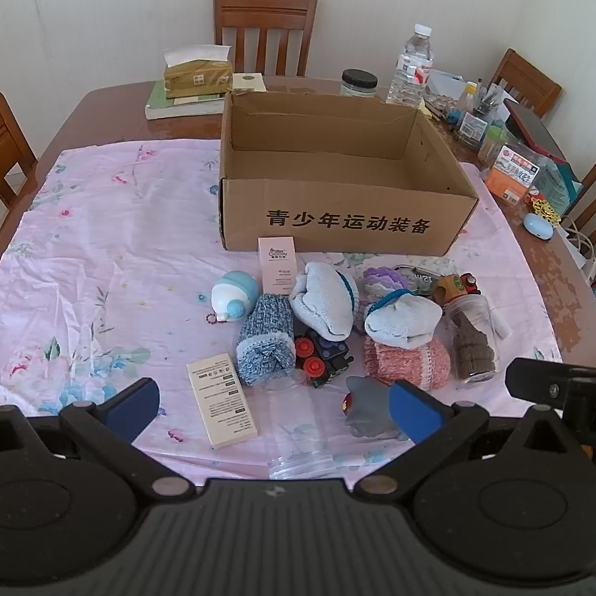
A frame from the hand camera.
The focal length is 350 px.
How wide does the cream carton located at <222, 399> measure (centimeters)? 4.1 centimeters
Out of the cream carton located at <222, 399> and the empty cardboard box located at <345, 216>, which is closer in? the cream carton
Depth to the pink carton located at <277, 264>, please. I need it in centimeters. 36.7 centimeters
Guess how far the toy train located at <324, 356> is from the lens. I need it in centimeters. 31.5 centimeters
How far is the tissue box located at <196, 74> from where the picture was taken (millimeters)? 551 millimeters
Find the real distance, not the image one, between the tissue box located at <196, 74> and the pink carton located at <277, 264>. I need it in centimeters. 44.7 centimeters
